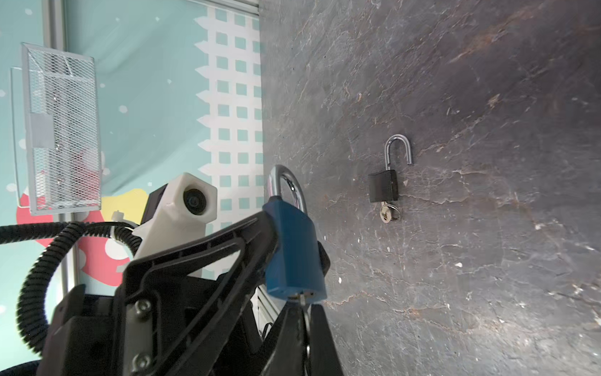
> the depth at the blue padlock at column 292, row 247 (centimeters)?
9.9
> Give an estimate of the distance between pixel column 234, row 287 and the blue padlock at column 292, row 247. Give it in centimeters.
2.6
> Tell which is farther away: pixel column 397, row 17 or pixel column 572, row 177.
pixel column 397, row 17
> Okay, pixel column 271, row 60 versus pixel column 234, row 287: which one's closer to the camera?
pixel column 234, row 287
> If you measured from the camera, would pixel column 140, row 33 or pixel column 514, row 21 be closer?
pixel column 514, row 21
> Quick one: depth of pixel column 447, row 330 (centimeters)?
19.2
